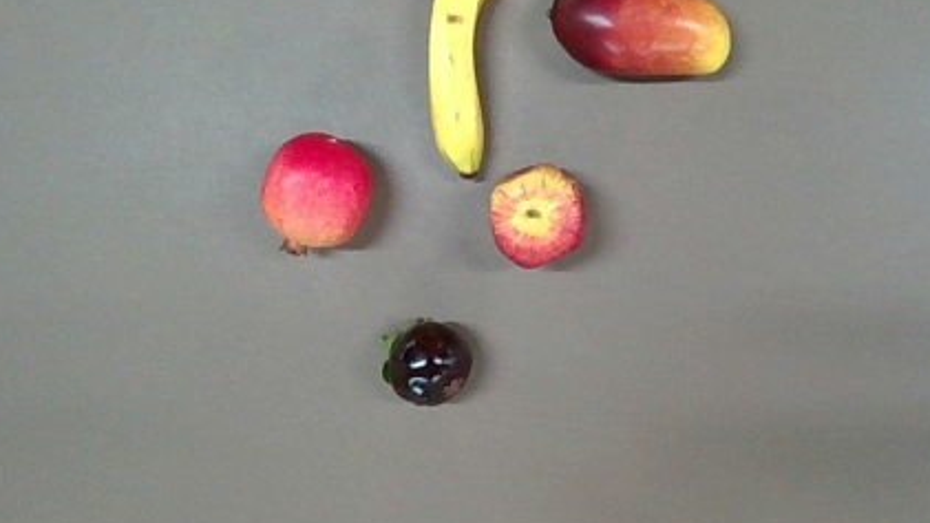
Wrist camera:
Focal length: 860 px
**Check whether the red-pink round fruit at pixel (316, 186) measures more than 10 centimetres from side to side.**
No.

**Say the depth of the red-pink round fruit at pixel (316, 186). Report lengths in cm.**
57.0 centimetres.

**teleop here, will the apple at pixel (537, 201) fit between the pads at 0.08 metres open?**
Yes.

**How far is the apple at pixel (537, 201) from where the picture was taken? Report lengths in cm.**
56.7 centimetres.

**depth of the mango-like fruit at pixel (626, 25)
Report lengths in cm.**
55.6 centimetres.

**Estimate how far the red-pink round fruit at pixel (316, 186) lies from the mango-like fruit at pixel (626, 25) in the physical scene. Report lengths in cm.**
23.0 centimetres.

